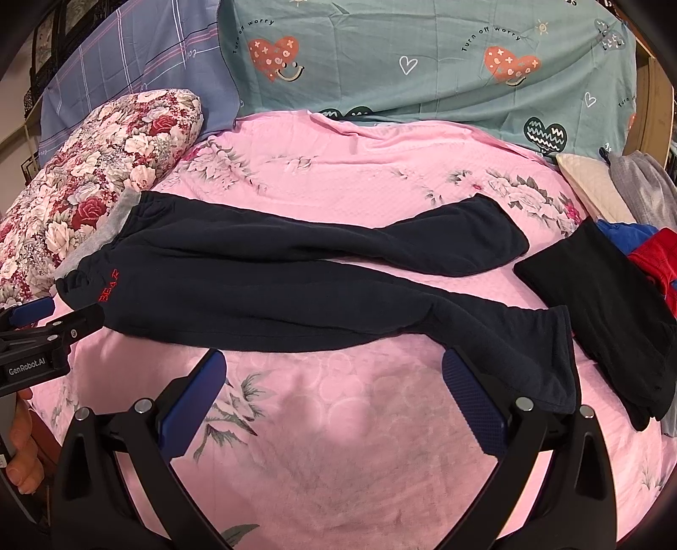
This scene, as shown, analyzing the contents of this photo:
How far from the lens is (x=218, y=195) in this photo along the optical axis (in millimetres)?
402

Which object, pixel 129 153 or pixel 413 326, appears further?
pixel 129 153

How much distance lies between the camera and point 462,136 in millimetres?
498

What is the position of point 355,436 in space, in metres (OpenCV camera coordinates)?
(0.014, 0.111, 0.155)

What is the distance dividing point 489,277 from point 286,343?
0.758 ft

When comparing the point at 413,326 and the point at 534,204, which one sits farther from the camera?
the point at 534,204

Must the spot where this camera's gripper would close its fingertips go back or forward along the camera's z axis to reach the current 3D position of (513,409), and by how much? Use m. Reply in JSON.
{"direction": "back", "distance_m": 0.068}

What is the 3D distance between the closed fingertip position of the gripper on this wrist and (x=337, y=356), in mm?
81

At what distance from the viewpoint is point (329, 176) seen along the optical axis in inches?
16.28

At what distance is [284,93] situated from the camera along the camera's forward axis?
0.581 meters

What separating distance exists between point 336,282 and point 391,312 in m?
0.055

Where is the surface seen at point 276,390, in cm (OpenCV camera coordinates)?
(-4.5, 8.8, 18.3)

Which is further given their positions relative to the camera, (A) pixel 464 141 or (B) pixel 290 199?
(A) pixel 464 141

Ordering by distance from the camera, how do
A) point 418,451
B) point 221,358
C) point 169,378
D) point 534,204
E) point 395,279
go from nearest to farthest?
point 221,358, point 418,451, point 169,378, point 395,279, point 534,204

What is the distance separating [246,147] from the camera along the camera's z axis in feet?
1.710

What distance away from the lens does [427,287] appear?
0.800 ft

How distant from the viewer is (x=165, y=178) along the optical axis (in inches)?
19.61

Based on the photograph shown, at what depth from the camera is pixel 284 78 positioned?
0.540m

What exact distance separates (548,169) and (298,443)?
0.751 metres

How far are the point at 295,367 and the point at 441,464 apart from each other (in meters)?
0.134

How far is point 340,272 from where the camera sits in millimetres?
254

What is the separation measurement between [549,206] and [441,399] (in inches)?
17.77

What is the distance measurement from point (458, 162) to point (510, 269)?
0.913 ft

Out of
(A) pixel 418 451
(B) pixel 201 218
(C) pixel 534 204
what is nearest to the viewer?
(A) pixel 418 451

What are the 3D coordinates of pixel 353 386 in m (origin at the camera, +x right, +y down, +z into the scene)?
(0.014, 0.084, 0.185)

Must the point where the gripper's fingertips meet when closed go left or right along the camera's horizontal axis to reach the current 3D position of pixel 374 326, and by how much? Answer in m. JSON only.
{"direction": "right", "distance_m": 0.029}

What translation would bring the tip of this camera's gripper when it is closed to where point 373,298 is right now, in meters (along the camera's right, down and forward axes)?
(0.028, -0.019, 0.069)
